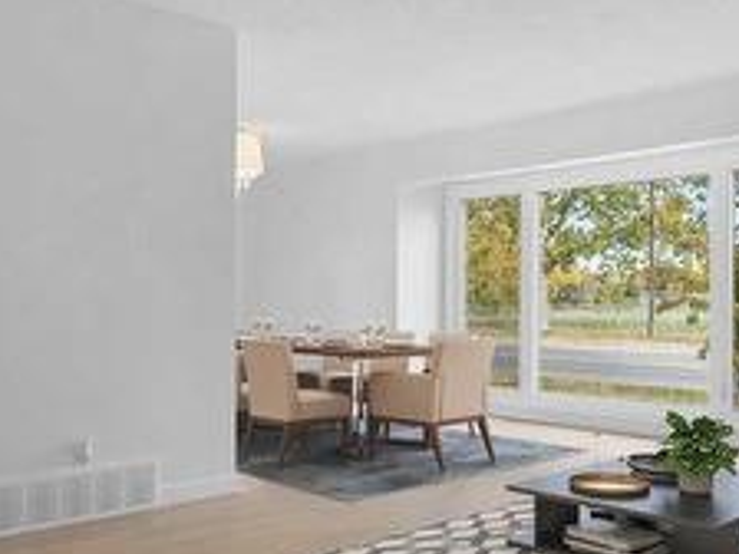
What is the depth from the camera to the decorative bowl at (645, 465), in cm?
371.8
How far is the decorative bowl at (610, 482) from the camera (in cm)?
354.1
